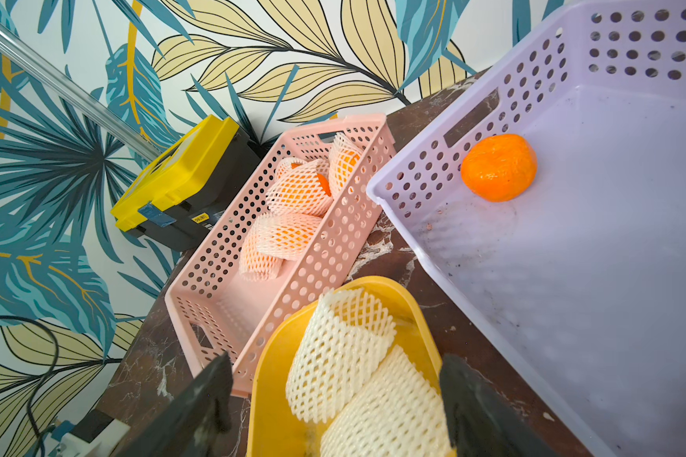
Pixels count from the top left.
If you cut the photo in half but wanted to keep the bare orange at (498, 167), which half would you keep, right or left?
right
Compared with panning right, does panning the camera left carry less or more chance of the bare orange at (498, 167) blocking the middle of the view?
less
